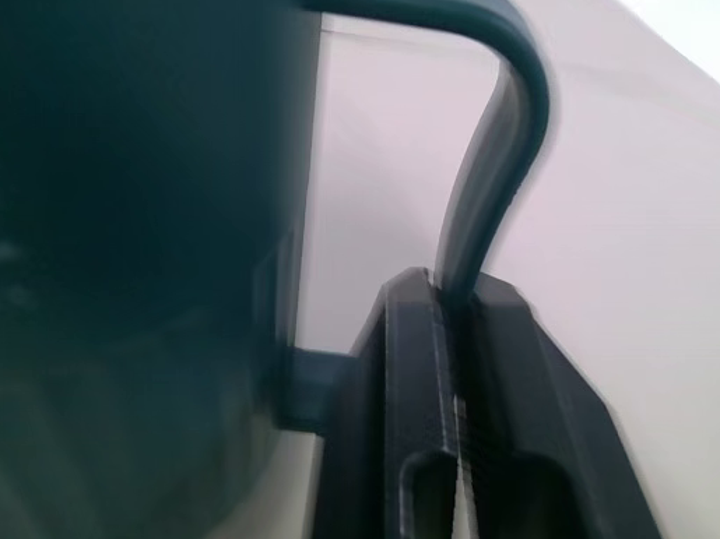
1. Estimate how far from the lens the spot at (341, 397) is. (in inches)
About 2.6 inches.
2. distance camera the spot at (501, 215)
(in inches)
About 2.8 inches.
3. Where along the depth axis is the spot at (329, 436), counting from the camera? (in inches)
About 2.5 inches.
